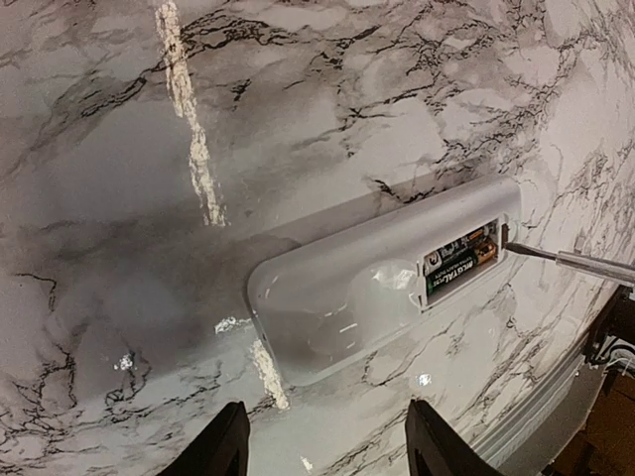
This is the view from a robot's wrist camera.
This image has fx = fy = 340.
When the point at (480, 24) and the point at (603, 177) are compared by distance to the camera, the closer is the point at (480, 24).
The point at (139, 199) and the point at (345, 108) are 7.4 cm apart.
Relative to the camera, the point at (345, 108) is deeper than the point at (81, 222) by 2.8 cm.
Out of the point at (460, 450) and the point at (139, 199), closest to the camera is the point at (460, 450).
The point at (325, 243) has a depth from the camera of 10.7 cm.
